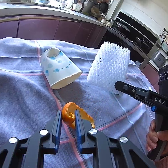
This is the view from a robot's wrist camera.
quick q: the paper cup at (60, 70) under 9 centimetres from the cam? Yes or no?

No.

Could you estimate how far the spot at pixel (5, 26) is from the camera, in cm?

32.3 centimetres.

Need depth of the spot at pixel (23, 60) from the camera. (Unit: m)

0.203 metres.

